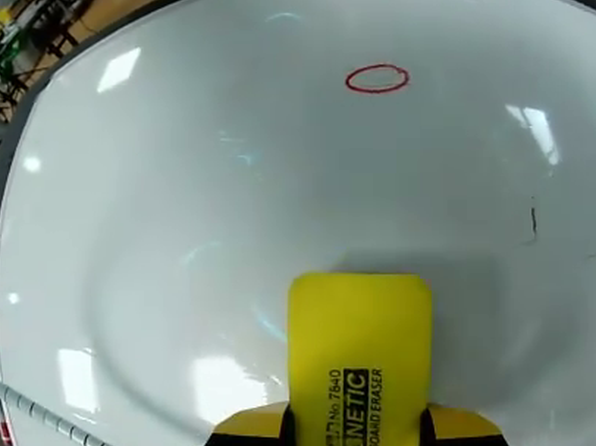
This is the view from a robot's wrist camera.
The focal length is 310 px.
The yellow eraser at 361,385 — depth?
~83 mm.
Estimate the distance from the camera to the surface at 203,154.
~160 mm.
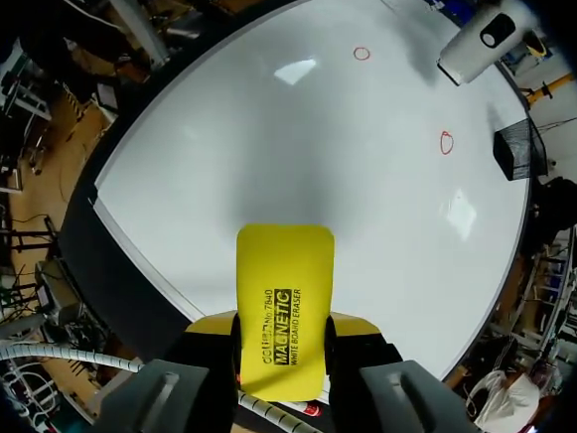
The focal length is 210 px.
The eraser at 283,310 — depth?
~91 mm.
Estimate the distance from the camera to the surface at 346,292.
~193 mm.
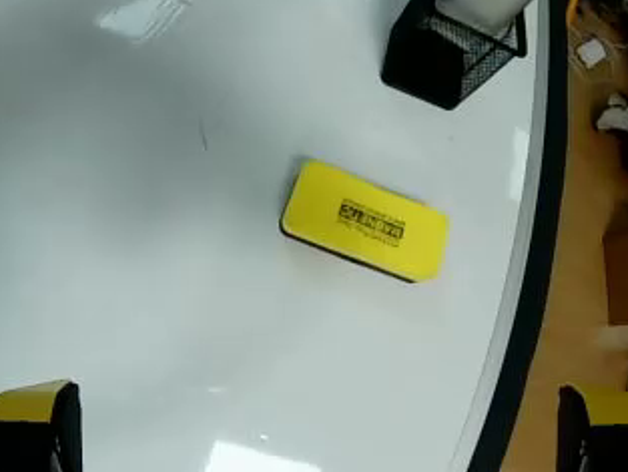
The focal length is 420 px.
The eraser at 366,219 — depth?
~271 mm.
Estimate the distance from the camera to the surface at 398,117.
~323 mm.
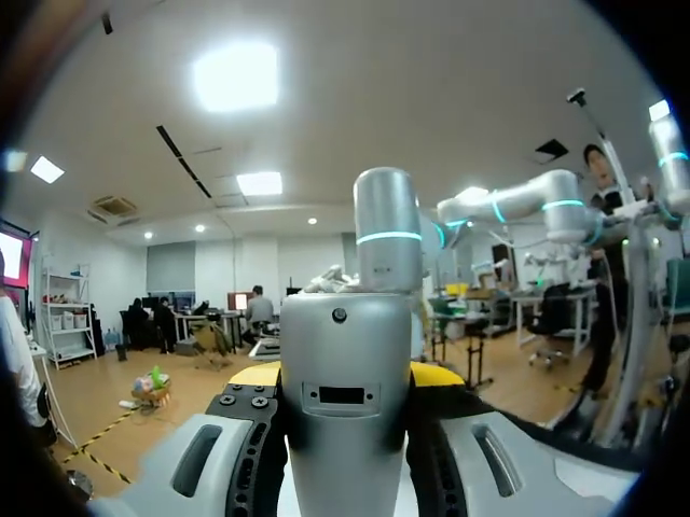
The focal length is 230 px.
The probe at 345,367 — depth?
~70 mm.
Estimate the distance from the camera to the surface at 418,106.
~1646 mm.
